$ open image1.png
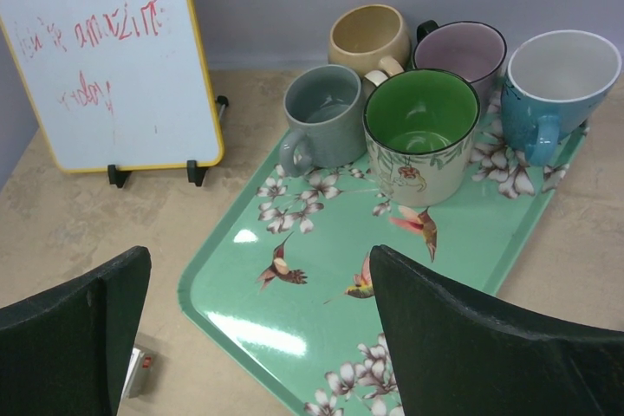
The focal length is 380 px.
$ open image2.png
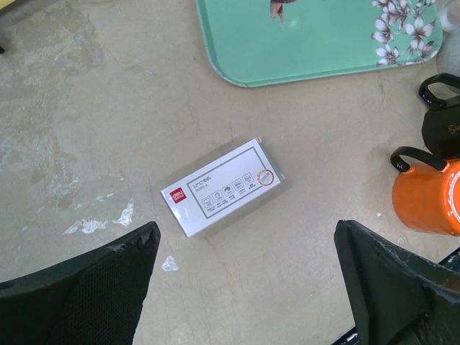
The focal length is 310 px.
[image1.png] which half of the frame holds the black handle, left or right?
right

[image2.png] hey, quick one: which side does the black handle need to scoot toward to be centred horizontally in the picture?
left

